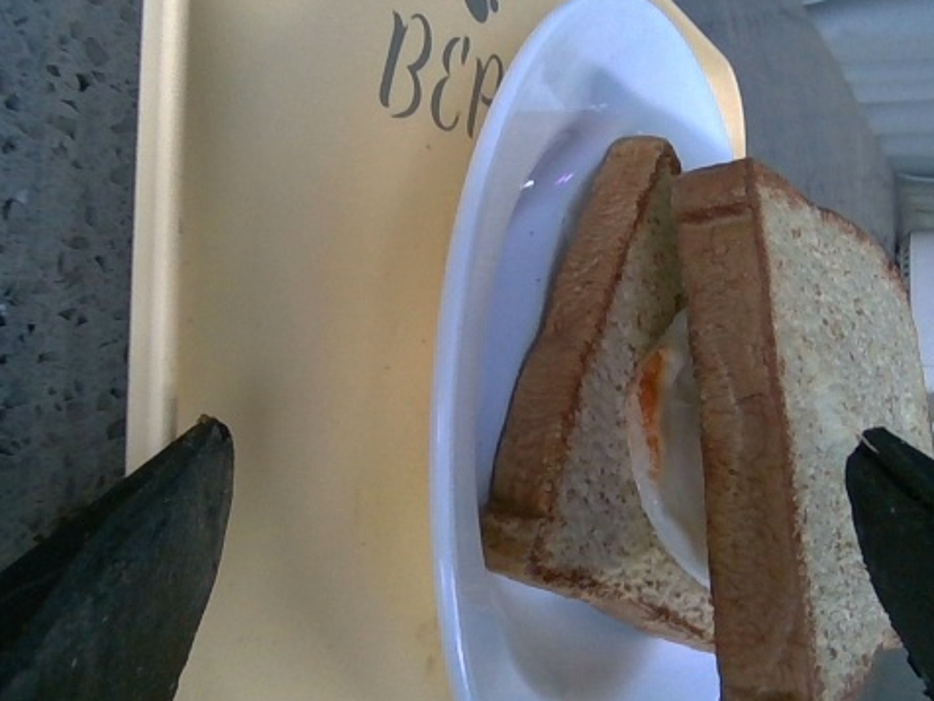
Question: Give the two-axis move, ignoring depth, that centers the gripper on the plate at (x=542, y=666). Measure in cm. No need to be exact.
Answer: 1 cm right, 9 cm down

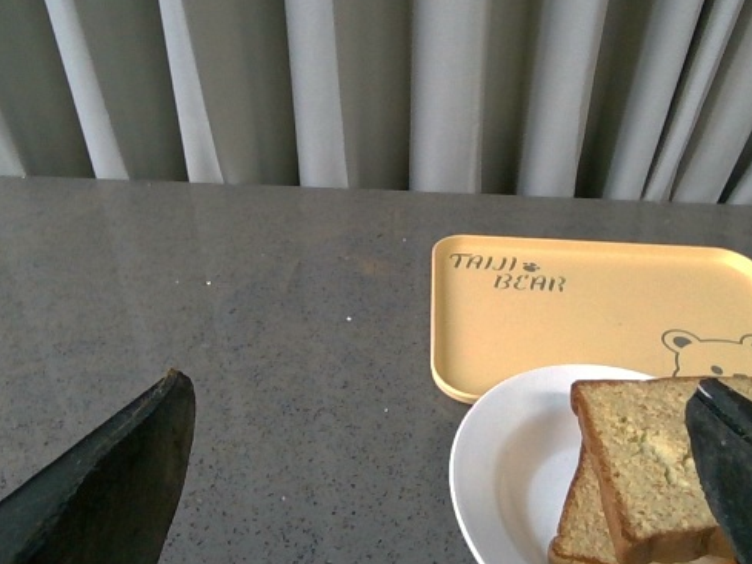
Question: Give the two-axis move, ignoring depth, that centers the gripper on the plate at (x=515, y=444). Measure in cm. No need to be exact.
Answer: 8 cm right, 22 cm down

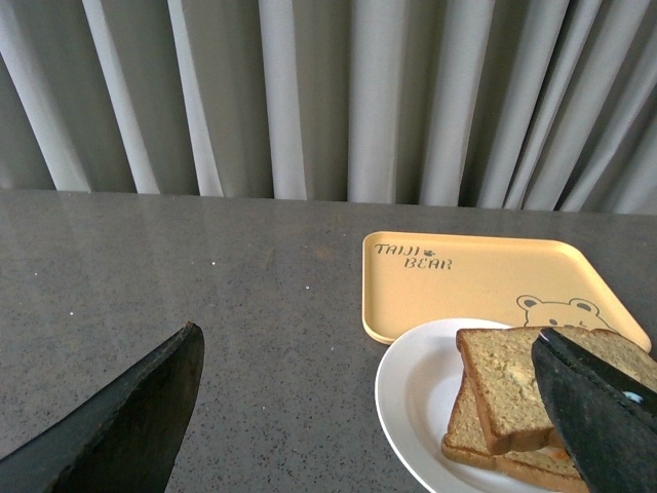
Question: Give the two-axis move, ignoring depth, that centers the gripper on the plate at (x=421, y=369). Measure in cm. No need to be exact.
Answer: 8 cm right, 22 cm down

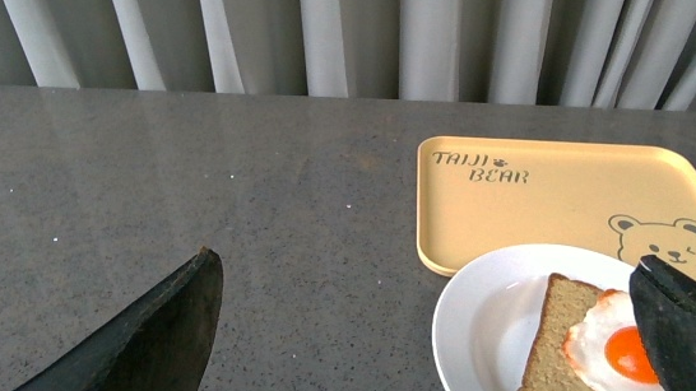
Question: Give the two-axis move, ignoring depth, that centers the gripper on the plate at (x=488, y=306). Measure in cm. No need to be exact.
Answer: 8 cm right, 22 cm down

